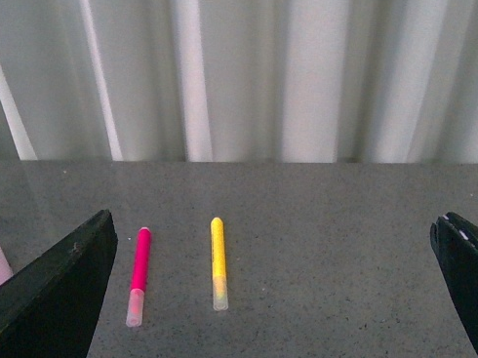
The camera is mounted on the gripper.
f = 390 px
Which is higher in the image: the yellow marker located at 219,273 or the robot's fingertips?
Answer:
The robot's fingertips.
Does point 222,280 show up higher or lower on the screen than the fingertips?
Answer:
Lower.
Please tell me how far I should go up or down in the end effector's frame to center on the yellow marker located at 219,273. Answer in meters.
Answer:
0.282 m down.
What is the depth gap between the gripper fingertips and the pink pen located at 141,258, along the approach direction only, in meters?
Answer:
0.244 m.
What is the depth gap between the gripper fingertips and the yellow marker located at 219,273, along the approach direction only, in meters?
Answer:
0.224 m.
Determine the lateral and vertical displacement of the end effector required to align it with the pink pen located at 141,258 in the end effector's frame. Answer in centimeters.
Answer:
11.9 cm left, then 28.1 cm down.
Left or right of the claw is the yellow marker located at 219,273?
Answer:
Left.
